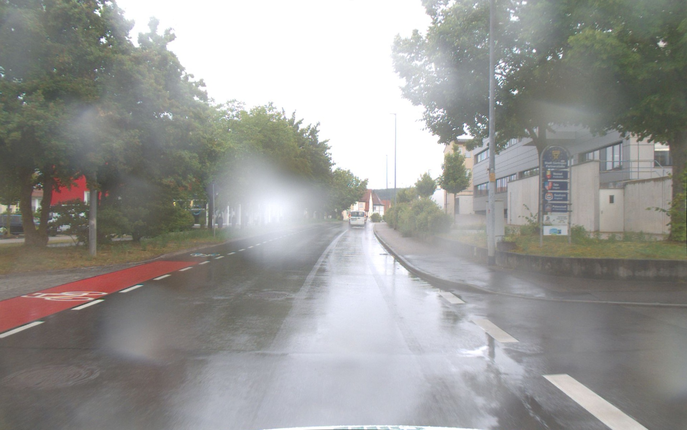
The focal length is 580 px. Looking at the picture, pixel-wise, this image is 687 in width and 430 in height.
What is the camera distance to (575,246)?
13438 millimetres

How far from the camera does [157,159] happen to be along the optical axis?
21.4 m

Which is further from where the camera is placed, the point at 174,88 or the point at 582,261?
the point at 174,88

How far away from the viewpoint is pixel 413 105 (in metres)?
18.4

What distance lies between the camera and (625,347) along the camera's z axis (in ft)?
22.0

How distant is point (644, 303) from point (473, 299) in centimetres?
280

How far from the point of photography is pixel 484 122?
60.6 ft

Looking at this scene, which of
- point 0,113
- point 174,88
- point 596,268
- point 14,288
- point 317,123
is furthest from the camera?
point 317,123

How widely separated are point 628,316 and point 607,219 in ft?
76.1

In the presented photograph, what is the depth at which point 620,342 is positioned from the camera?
700 cm

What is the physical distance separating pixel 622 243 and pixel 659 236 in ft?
6.88

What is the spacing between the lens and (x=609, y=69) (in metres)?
11.9

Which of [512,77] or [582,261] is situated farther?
[512,77]

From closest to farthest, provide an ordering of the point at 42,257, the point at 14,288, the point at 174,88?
the point at 14,288 → the point at 42,257 → the point at 174,88

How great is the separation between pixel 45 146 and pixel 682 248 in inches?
563

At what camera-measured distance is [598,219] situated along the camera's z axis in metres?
29.7

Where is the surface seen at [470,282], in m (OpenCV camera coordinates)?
(2.59, 1.43, 12.32)

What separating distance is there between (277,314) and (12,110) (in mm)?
9321

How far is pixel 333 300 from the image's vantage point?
10068 mm

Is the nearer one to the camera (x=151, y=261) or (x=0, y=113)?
(x=0, y=113)

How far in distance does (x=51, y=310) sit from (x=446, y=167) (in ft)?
103

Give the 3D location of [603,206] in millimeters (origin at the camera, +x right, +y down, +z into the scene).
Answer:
(13065, -237, 29707)

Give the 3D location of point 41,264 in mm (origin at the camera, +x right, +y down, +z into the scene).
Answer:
(-7639, 1257, 14354)
